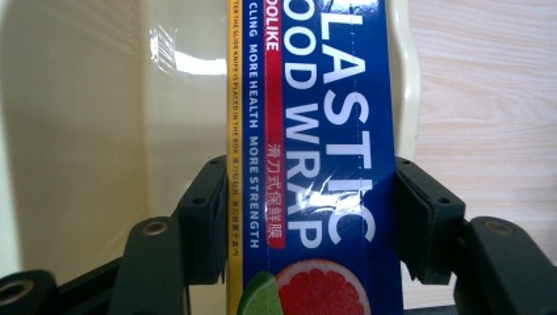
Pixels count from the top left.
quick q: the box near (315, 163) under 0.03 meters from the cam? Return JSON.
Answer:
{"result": false}
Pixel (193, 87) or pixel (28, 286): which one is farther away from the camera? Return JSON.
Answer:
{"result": "pixel (193, 87)"}
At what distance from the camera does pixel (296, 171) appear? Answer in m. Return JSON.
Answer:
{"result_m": 0.086}
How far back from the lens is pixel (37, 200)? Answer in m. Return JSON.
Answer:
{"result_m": 0.114}
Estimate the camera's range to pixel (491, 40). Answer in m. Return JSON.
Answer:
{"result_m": 0.301}
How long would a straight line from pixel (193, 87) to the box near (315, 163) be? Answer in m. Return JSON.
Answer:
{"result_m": 0.191}
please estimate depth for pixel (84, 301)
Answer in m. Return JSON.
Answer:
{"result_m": 0.061}
